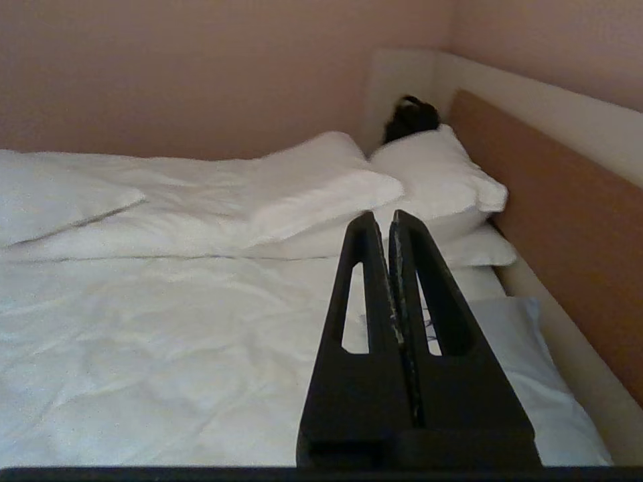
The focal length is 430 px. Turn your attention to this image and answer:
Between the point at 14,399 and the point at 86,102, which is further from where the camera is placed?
the point at 86,102

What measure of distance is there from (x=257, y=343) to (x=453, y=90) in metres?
1.377

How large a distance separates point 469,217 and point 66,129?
2221mm

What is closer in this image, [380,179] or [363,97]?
[380,179]

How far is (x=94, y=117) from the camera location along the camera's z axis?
2366 mm

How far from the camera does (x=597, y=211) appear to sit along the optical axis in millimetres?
801

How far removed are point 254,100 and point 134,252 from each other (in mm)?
1287

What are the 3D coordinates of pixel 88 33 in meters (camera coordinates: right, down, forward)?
(-1.118, -0.999, 2.173)

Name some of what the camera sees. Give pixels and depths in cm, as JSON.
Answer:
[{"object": "penguin pillow", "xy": [528, 375], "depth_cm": 66.0}, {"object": "brown headboard panel", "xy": [630, 268], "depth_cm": 70.3}]

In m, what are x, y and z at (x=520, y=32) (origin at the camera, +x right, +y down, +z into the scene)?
(0.645, -0.676, 1.345)

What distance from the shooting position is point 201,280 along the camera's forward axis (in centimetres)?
120.4

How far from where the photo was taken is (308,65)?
7.281 feet

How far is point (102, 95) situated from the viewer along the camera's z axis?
2312mm

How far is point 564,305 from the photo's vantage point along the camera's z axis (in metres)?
0.883

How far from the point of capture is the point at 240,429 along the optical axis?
2.545 ft

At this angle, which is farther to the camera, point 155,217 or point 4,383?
point 155,217

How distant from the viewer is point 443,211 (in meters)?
1.112

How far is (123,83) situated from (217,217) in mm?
1400
